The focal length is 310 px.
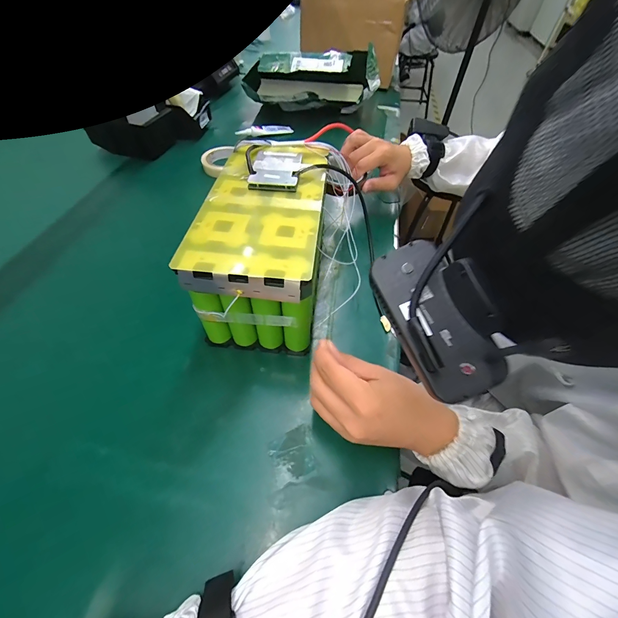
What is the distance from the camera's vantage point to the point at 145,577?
0.259m

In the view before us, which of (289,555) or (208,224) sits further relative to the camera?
(208,224)

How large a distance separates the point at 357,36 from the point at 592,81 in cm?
102.8

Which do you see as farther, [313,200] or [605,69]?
[313,200]

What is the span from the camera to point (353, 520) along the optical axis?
24.3cm

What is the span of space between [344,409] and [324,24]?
1.082 meters

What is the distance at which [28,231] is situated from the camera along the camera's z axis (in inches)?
29.71

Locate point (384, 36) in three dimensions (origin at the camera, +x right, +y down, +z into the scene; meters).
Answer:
(0.209, -0.752, 0.843)

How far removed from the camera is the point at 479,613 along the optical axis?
17.8 cm

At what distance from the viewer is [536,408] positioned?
432 mm

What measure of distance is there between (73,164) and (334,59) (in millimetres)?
774

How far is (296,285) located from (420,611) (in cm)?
25.2

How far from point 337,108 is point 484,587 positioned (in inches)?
38.11

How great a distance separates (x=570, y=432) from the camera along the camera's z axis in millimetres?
320

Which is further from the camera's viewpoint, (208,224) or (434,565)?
(208,224)

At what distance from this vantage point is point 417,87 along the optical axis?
229.9 centimetres

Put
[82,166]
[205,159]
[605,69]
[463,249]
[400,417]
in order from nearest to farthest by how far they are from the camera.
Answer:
1. [605,69]
2. [463,249]
3. [400,417]
4. [205,159]
5. [82,166]

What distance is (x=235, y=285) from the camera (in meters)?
0.296

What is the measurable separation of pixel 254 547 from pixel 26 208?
0.959 m

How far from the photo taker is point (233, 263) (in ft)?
0.979

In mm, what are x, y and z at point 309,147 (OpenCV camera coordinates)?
(1, -223, 420)

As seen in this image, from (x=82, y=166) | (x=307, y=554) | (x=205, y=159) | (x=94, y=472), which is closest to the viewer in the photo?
(x=307, y=554)

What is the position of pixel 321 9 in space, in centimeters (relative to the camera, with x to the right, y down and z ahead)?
(3.5, -83.0, 84.6)
